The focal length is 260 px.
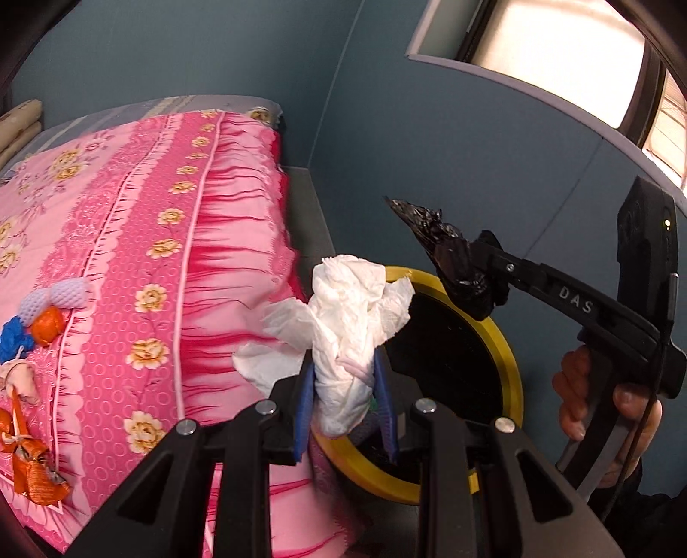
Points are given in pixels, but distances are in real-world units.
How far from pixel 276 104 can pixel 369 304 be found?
1.58 meters

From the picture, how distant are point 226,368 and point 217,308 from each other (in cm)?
7.7

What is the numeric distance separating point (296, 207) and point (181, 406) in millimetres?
1259

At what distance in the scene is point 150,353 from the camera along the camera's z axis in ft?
0.76

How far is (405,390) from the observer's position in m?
0.09

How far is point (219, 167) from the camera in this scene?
19.31 inches

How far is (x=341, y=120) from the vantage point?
1113 mm

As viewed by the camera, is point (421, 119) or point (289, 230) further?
point (289, 230)

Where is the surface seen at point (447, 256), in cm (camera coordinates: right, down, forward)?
(7.5, -2.6, 17.9)

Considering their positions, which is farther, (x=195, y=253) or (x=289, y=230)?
(x=289, y=230)

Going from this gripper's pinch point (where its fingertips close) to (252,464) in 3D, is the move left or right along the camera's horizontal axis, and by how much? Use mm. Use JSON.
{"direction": "left", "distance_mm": 23}

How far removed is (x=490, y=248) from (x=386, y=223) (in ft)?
2.10

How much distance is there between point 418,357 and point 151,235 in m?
0.46

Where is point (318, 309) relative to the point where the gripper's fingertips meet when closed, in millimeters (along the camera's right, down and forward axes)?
(-12, -26, 1)

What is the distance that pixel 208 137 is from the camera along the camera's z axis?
0.57 meters

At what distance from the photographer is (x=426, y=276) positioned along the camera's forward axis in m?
0.34

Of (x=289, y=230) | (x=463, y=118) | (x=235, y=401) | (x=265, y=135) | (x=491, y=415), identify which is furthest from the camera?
(x=289, y=230)

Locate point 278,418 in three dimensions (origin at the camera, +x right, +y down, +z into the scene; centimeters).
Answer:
(-2.1, 4.1, 7.7)

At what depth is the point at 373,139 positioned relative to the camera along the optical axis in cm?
82.7

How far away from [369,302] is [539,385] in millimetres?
389

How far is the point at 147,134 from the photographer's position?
1.709ft

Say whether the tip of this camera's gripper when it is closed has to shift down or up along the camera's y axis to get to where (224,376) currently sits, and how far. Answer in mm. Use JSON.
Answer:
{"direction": "down", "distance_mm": 53}

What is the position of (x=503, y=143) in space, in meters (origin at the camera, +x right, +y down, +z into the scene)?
(0.296, -0.275, 0.366)

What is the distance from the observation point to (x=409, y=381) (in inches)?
3.71

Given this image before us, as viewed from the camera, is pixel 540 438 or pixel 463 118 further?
pixel 463 118

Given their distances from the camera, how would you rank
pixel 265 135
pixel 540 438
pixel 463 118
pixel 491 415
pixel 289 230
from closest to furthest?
1. pixel 491 415
2. pixel 540 438
3. pixel 463 118
4. pixel 265 135
5. pixel 289 230

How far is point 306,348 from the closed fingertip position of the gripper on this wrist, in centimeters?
2.2
